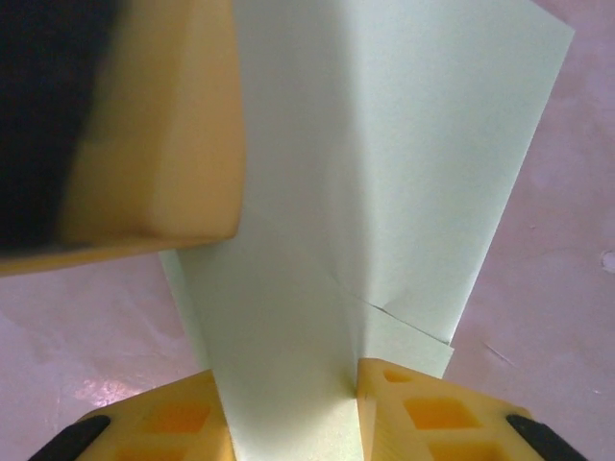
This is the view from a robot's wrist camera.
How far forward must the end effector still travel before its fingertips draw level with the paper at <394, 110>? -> Roughly 4.6 cm
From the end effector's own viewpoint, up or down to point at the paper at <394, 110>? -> Up
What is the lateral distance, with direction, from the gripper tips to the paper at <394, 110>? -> 2.5 cm to the right
